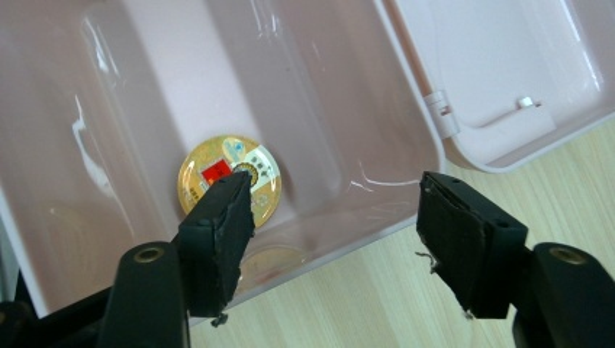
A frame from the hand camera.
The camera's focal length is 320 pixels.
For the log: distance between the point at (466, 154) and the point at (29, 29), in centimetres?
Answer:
29.4cm
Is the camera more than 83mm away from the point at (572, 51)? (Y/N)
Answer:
Y
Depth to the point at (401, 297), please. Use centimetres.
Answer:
25.7cm
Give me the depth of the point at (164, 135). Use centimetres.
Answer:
23.3cm
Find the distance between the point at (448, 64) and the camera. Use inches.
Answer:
6.9in
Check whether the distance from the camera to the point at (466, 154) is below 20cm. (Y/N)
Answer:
Y
